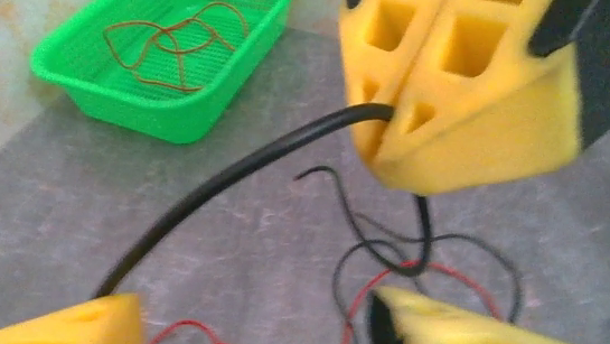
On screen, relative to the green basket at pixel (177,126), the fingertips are lower.
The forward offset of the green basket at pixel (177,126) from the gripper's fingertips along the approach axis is 15.7 in.
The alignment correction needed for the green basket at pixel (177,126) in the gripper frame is 3.6 in to the left and 5.0 in down.
